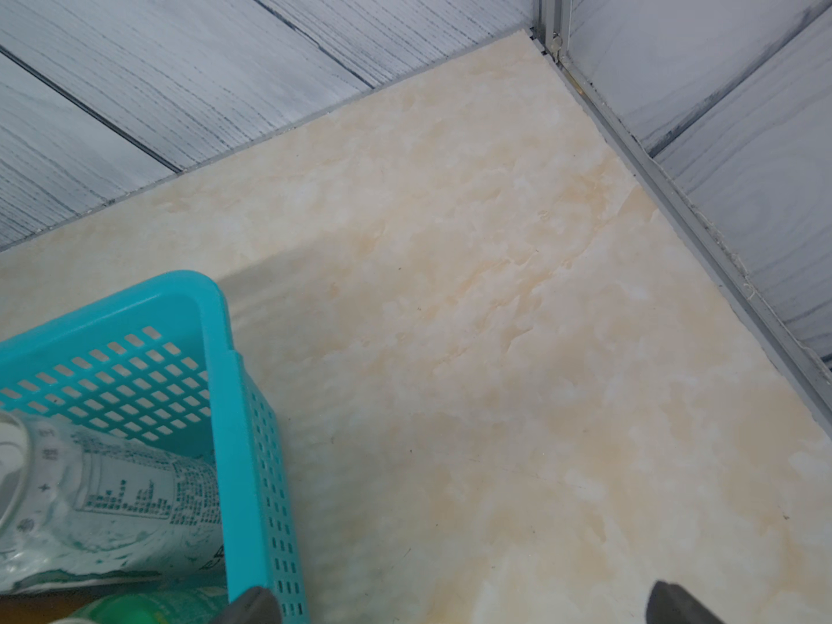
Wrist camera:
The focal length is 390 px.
Please say distance from gripper finger tip until the tall silver-white can at x=95, y=506. Answer in a sentence. Answer: The gap is 5.9 inches.
